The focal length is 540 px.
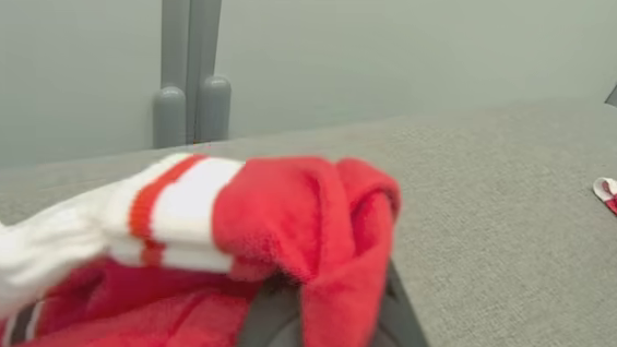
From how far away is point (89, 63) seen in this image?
532mm

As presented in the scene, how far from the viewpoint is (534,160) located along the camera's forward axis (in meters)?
0.404

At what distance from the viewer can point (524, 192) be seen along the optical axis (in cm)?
36.7

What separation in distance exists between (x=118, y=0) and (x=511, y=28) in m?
0.579

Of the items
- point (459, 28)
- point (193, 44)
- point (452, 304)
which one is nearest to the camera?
point (452, 304)

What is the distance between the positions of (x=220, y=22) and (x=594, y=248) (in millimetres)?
437

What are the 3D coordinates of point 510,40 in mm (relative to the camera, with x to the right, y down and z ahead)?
(315, -207, 831)

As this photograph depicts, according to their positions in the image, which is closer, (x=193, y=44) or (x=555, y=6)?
(x=193, y=44)

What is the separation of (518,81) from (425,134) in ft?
1.935

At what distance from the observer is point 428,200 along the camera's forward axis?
33.2cm

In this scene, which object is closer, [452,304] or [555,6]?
[452,304]

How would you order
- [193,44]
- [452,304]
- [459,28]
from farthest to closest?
1. [459,28]
2. [193,44]
3. [452,304]

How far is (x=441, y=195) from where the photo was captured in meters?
0.339

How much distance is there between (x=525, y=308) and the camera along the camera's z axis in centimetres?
28.2

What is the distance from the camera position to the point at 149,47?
1.845 ft

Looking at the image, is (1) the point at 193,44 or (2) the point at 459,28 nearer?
(1) the point at 193,44

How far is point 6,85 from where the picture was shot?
1.613ft

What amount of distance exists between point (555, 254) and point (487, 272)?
5.8 centimetres

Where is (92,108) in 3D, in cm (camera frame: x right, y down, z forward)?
(-23.0, -6.9, 56.8)

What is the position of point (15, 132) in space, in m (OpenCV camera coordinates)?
(-0.291, -0.041, 0.529)

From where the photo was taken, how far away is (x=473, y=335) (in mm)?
260

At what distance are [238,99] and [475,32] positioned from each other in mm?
368

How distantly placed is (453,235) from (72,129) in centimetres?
43.2
